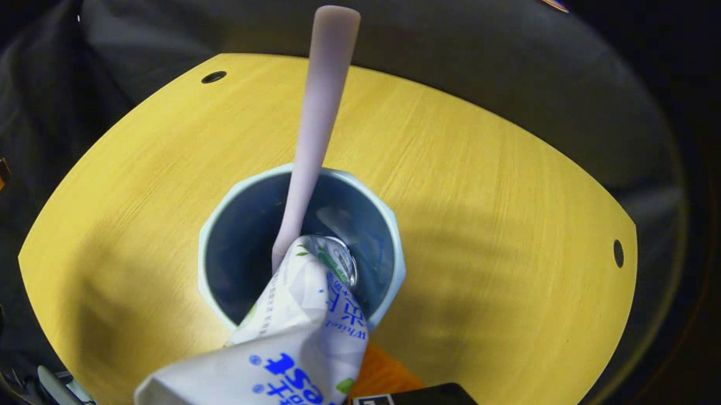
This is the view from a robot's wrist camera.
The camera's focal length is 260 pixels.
- Tell me the distance between the camera and the yellow desktop seen at column 497, row 194.
- I'd say 11.6 inches.
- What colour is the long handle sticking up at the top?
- The long handle is a pale pinkish lilac.
- Depth to pixel column 151, row 363, please.
- About 5.1 inches from the camera.
- What's the range from the camera to pixel column 422, row 127?
- That's 13.7 inches.
- Work out how far pixel column 132, row 184 is from the camera's viewpoint.
- It's 9.5 inches away.
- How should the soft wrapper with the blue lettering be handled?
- Grip it gently but securely, since it is flexible and could crumple or tear if squeezed or pulled too hard.
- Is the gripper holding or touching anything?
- It seems to be holding a white printed packet.
